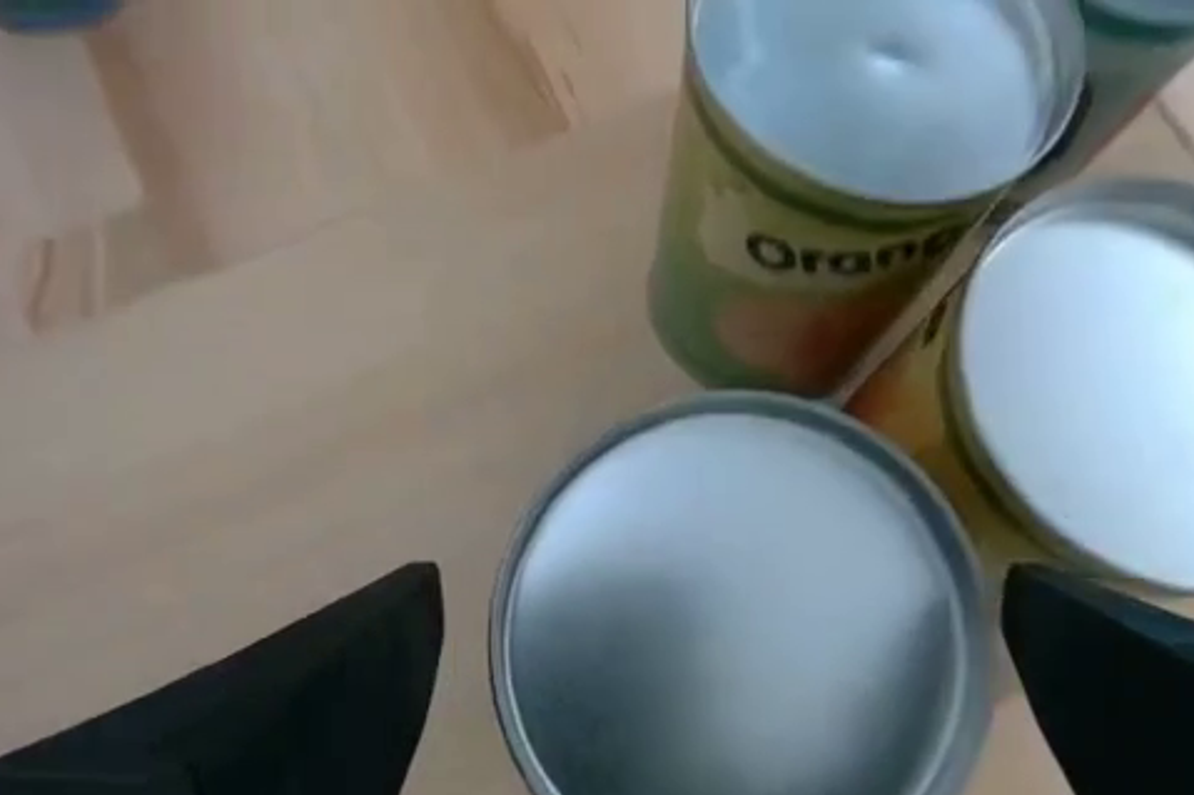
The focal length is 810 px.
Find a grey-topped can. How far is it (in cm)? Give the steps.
Location: (741, 636)
Edge pixels: (492, 644), (985, 644)
Span in pixels = 985 - 492 = 493 px
True span: about 6.5 cm
Distance = focal length * true span / span in pixels = 810 * 6.5 / 493 = 10.7 cm
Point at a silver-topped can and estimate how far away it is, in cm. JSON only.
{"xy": [873, 108], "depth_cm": 13.1}
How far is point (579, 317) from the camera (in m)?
0.221
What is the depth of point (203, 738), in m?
0.061
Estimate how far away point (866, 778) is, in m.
0.102
